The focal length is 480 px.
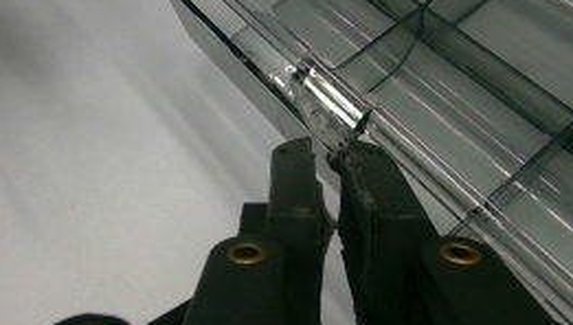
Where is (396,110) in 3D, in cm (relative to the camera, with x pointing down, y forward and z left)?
(-1.8, 16.9, -3.9)

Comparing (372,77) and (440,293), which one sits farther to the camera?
(372,77)

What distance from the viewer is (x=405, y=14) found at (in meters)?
0.18

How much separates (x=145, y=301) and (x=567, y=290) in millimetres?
123

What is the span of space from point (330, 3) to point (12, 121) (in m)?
0.14

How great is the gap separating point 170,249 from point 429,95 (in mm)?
105

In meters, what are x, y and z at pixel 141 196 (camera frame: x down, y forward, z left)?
(0.012, 0.173, 0.052)

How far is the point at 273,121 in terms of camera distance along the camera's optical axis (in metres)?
0.17

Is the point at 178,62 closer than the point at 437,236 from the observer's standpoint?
No

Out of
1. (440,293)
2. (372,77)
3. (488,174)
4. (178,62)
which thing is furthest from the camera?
(178,62)

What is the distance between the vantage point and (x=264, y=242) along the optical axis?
2.85 inches

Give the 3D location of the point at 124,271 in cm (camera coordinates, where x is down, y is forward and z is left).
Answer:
(3.7, 16.1, 5.5)

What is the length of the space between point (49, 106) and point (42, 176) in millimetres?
33

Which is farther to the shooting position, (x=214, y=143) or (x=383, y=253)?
(x=214, y=143)

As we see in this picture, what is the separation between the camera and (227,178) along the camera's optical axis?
0.17 metres

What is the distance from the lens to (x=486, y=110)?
0.16 meters

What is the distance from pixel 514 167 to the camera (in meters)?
0.15

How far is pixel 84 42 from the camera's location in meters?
0.21

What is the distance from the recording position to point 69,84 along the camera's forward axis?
0.20m

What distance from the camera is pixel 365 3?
0.632 feet

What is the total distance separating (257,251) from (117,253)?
4.29 inches

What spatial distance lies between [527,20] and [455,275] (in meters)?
0.15

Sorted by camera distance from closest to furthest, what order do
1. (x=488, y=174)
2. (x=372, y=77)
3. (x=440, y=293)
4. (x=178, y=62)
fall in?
(x=440, y=293), (x=488, y=174), (x=372, y=77), (x=178, y=62)
